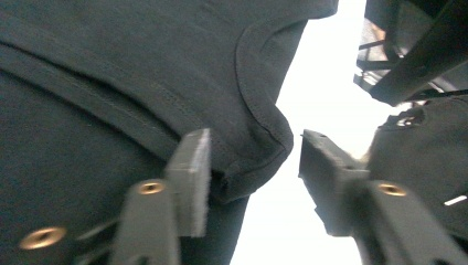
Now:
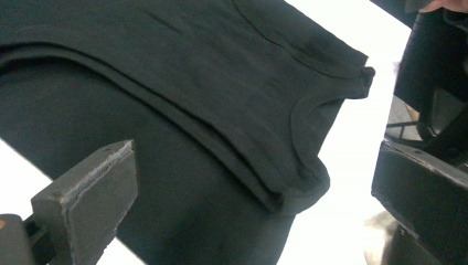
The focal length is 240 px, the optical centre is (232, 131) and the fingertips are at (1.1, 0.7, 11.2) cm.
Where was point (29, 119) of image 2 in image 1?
out of view
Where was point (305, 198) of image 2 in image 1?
[259, 170]
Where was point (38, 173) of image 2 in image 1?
out of view
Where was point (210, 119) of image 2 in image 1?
[106, 75]
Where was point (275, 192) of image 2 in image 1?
[217, 171]
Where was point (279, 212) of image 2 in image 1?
[226, 197]
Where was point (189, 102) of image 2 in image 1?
[68, 51]
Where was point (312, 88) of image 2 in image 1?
[264, 10]
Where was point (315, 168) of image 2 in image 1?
[272, 123]
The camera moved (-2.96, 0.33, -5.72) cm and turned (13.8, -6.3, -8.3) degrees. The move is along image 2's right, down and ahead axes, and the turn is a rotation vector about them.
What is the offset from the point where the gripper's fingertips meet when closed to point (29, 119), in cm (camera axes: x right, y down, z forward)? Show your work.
In image 1: out of view, so can't triangulate
Estimated depth ≈ 14.8 cm
Right of the camera ≈ -12.7 cm
Down from the camera ≈ -0.8 cm
Offset = (right, down, depth) - fingertips = (-12.7, -0.8, 14.8) - (1.1, 0.7, 11.2) = (-13.8, -1.5, 3.6) cm
Would the fingertips close on that exact spot? no
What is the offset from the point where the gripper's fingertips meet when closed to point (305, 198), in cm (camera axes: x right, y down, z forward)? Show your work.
In image 1: (259, 170)
Lens distortion: small
Corrected for the turn = (259, 170) rotated by (-13.8, 6.3, 8.3) degrees = (278, 240)
Parallax in y = 240 - 198 = 42 px
Pixels from centre = 240 - 131 = 109 px
Depth = (focal length · move down - pixels from centre · move ahead) / parallax = (240 · 0.33 - 109 · (-5.72)) / 42 = (79.2 - (-623.48)) / 42 = 702.68 / 42 = 16.7 cm
Right of the camera = (x - centre x) · depth / focal length = (305 - 232) · 16.7 / 240 = 5.1 cm
Down from the camera = (y - centre y) · depth / focal length = (198 - 131) · 16.7 / 240 = 4.7 cm
Offset = (right, down, depth) - fingertips = (5.1, 4.7, 16.7) - (1.1, 0.7, 11.2) = (4.0, 4.0, 5.5) cm
Would the fingertips close on that exact spot? no
